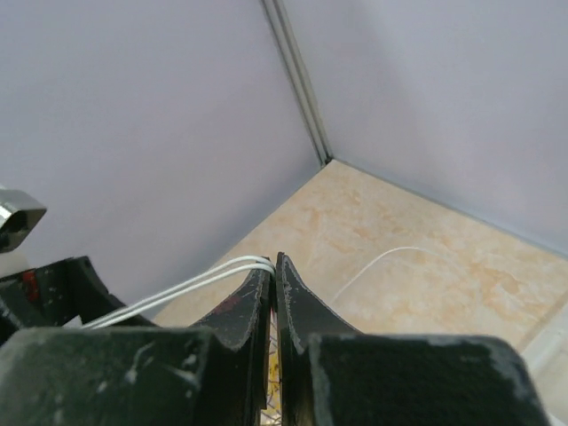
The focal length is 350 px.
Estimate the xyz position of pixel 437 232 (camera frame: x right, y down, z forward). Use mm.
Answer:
(276, 29, 624)

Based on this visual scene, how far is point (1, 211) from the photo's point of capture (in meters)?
0.23

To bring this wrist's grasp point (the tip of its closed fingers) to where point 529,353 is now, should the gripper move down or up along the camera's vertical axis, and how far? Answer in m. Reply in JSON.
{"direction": "down", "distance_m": 0.149}

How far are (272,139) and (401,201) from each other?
0.31m

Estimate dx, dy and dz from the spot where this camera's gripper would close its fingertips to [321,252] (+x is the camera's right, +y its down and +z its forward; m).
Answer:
(0.078, 0.052, 0.535)

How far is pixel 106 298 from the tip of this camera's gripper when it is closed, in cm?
21.1

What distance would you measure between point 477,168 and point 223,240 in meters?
0.54

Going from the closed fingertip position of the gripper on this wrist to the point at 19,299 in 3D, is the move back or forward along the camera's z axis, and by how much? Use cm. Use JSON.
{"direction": "forward", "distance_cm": 6.2}

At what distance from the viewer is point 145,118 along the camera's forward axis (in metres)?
0.60

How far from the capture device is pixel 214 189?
0.75 m

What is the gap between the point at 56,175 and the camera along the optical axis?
55.5 centimetres

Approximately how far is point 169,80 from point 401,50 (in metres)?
0.38

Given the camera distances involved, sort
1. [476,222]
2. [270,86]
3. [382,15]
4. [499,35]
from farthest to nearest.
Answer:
[270,86], [476,222], [382,15], [499,35]

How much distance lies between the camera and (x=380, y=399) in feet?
0.10

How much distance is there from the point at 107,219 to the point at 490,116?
0.65m

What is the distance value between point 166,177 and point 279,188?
0.29 metres

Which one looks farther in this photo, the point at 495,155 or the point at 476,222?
the point at 476,222

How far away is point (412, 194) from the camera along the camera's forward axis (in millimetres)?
700

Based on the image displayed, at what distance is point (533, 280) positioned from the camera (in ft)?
1.68

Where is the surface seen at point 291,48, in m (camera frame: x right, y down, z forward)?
(0.015, -0.334, 0.689)

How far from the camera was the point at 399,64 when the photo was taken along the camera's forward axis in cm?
53.2

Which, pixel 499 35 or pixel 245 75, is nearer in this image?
pixel 499 35

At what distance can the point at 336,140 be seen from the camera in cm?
81.6

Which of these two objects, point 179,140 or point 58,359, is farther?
point 179,140

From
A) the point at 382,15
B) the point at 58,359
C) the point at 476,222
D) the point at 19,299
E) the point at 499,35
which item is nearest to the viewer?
the point at 58,359

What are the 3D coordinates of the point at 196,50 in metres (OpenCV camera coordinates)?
(-0.153, -0.290, 0.605)

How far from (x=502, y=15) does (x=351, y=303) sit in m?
0.44
